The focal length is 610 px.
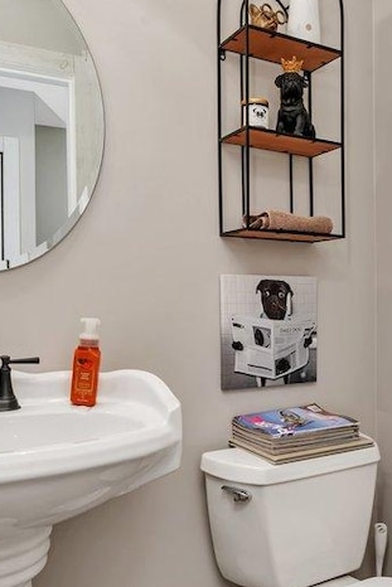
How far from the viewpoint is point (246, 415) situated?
1693 millimetres

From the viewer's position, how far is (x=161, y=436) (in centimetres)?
109

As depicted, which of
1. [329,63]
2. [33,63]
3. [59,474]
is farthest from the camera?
[329,63]

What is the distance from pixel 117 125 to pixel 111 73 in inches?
4.9

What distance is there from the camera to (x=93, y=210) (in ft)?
4.95

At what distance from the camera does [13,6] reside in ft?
4.66

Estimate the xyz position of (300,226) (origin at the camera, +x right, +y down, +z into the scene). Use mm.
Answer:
(275, -176, 1578)

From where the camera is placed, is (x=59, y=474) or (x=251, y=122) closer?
(x=59, y=474)

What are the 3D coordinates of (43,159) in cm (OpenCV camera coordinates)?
(-35, -31, 145)

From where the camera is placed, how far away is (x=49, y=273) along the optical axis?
1.46 metres

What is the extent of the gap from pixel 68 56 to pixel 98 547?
1177 millimetres

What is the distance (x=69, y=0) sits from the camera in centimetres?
147

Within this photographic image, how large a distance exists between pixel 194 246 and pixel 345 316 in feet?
1.85

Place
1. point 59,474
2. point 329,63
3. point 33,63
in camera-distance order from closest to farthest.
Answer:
point 59,474
point 33,63
point 329,63

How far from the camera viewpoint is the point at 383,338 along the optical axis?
1.89m

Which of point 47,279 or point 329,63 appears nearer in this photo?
point 47,279

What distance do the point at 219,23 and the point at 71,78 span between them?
46 centimetres

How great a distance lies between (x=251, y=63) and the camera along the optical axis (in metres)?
1.71

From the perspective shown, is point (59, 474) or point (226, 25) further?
point (226, 25)

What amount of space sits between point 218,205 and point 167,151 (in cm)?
20

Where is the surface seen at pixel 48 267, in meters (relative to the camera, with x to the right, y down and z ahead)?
(-0.34, -0.06, 1.46)

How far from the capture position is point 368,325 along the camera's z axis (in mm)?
1918

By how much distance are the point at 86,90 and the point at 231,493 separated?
105 cm
